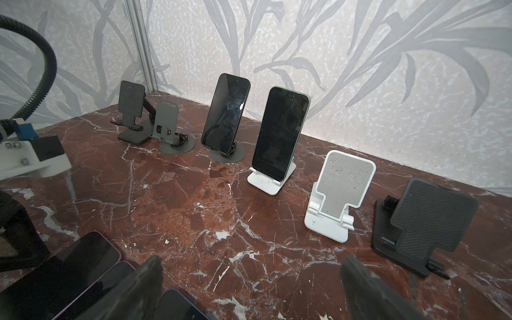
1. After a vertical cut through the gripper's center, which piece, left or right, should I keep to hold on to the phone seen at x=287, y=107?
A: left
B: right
B: right
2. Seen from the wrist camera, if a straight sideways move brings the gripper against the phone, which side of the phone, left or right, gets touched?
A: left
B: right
A: left
